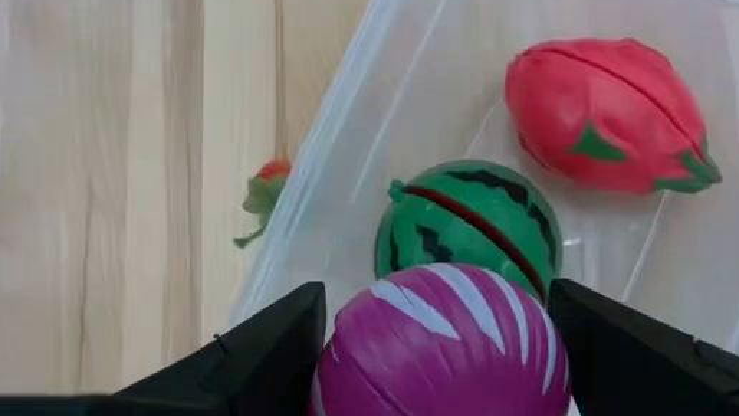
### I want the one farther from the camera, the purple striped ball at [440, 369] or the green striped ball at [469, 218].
The green striped ball

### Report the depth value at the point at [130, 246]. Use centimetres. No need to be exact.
24 centimetres

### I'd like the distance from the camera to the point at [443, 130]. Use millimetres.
203 millimetres

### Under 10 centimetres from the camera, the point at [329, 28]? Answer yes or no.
No

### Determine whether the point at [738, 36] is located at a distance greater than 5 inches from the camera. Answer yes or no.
Yes

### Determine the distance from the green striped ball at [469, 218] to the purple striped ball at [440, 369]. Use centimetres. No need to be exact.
7 centimetres

